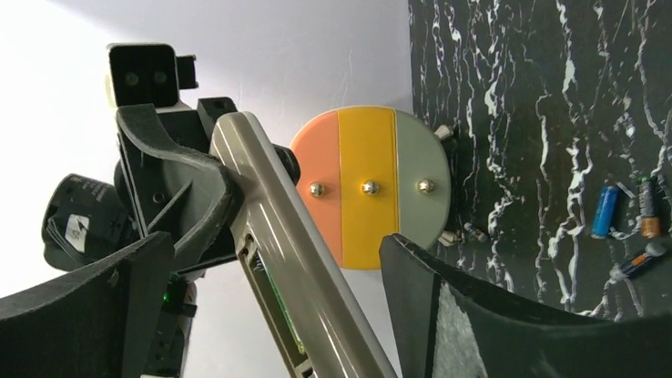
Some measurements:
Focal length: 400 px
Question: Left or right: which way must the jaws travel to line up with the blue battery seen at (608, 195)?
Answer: right

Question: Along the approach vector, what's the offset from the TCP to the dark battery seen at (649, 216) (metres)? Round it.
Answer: 0.08 metres

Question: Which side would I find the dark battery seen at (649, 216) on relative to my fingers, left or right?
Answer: right

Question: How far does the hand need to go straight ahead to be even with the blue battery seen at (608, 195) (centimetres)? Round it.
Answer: 11 centimetres

